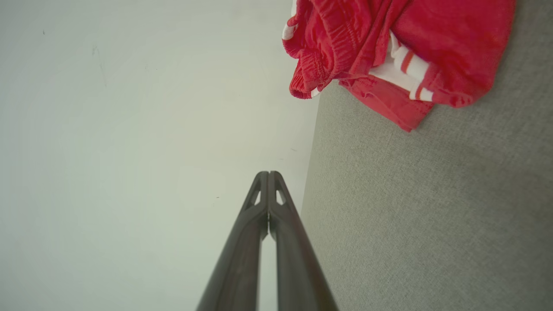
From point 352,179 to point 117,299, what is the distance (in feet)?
3.873

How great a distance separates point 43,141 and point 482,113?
0.854m

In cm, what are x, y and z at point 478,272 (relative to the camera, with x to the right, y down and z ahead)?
(11.1, 6.5, 10.9)

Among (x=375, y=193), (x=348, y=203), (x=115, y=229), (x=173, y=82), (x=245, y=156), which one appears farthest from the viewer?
(x=115, y=229)

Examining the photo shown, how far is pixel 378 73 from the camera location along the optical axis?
16.6 cm

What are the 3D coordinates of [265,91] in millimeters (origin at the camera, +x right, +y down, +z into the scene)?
(-26, -162, 542)

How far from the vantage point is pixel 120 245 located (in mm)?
760

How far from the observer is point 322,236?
1.070ft

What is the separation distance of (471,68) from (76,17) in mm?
662

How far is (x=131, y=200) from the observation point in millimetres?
670

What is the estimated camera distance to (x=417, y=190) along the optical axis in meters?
0.148

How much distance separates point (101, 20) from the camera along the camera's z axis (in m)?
0.435

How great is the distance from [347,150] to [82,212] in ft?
2.760

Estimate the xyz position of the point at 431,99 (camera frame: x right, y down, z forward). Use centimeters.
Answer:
(9.5, -3.4, 12.5)

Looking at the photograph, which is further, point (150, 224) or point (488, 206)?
point (150, 224)

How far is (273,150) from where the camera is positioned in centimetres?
62.4

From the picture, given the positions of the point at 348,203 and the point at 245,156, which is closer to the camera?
the point at 348,203

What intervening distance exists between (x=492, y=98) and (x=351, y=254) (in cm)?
19.7

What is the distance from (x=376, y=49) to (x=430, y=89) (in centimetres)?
5.8

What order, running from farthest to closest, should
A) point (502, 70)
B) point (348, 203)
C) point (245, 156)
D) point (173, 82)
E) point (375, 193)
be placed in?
point (245, 156), point (173, 82), point (348, 203), point (375, 193), point (502, 70)

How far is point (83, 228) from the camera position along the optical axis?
0.689 m

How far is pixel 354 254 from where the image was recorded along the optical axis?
22.9cm
